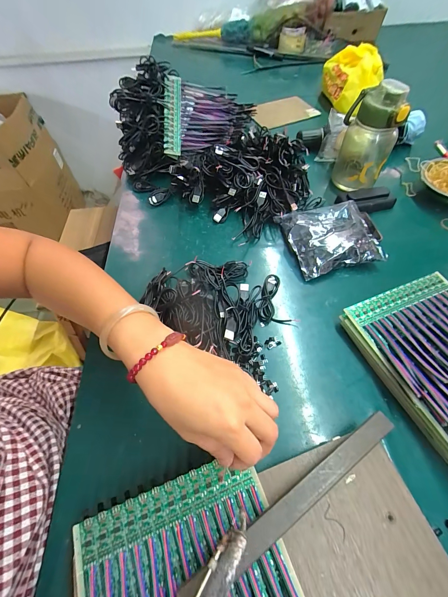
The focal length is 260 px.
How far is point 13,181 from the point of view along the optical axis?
1065 mm

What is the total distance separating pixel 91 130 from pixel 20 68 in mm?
298

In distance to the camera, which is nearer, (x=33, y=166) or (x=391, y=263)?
(x=391, y=263)

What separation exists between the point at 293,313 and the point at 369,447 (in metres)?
0.184

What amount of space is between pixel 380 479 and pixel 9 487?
0.353 metres

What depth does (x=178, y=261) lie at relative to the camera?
43.9 cm

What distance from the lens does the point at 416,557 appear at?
0.225 metres

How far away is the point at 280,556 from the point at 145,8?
1.015 m

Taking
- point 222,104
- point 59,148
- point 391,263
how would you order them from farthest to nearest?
1. point 59,148
2. point 222,104
3. point 391,263

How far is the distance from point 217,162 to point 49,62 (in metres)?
1.058

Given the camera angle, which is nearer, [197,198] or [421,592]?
[421,592]

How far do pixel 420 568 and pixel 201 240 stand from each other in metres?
0.458

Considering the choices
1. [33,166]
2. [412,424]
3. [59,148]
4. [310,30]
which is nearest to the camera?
[412,424]

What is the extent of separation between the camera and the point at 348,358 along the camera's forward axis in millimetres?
356

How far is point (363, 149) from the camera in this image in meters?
0.520

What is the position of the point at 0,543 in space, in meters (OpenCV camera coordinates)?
(-0.191, 0.210, 0.227)

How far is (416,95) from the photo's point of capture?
2.673 ft

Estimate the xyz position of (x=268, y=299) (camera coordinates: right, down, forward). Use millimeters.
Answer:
(65, 1, 387)

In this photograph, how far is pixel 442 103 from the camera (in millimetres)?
786

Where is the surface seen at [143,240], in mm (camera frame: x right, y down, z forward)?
(-142, -102, 467)

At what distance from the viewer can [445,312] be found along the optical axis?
35.7 centimetres

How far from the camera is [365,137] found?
0.495 meters
